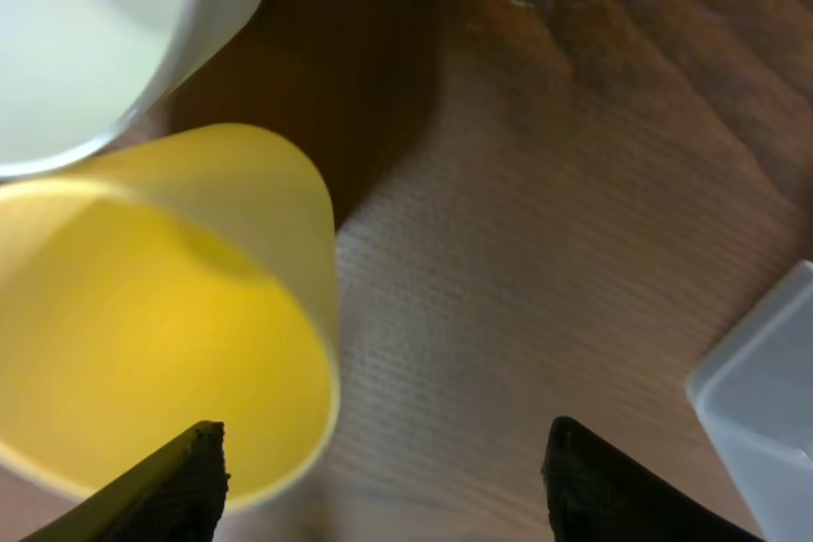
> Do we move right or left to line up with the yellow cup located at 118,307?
Left.
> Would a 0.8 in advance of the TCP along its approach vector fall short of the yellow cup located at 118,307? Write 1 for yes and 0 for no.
1
